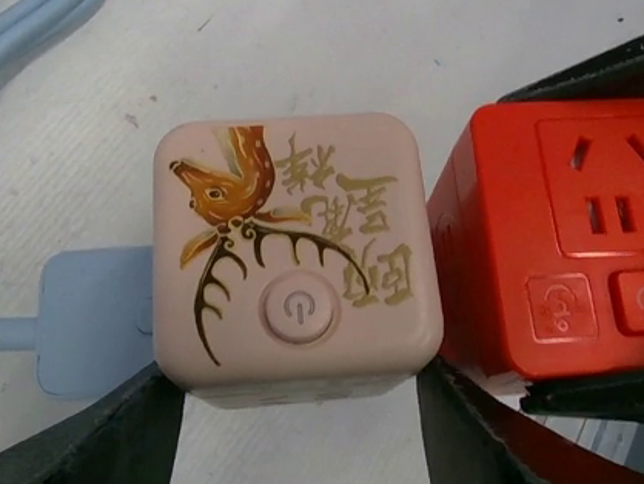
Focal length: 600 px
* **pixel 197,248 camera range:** 4.6 in.
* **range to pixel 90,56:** 10.7 in.
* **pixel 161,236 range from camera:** 4.7 in.
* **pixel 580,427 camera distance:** 14.2 in.
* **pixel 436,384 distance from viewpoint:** 4.9 in.
